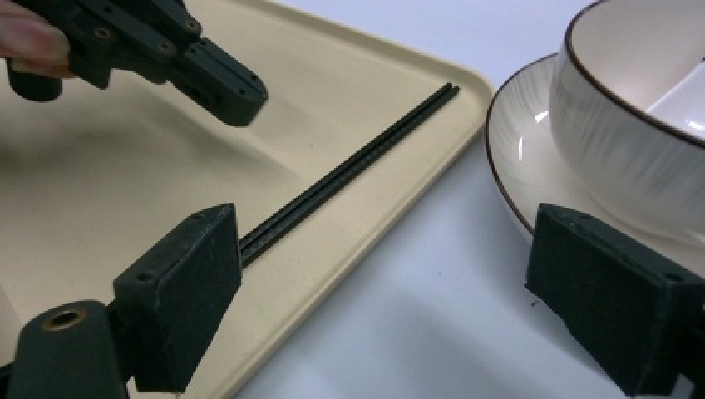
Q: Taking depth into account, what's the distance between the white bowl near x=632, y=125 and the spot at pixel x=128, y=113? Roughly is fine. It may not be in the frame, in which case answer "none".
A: Around 27 cm.
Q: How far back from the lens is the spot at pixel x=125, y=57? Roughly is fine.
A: Around 15 cm.
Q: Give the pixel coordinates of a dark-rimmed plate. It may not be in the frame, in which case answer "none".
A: x=514, y=142
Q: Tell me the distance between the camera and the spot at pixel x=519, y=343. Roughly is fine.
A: Around 13 cm.
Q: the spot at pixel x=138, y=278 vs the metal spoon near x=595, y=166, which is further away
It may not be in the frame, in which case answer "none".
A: none
